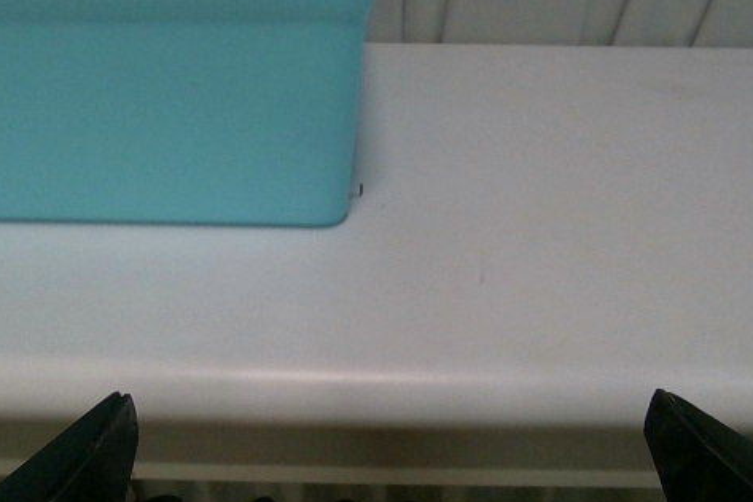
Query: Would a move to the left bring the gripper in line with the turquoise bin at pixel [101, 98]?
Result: Yes.
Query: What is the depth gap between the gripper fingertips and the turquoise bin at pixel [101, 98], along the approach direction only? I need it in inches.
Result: 7.8
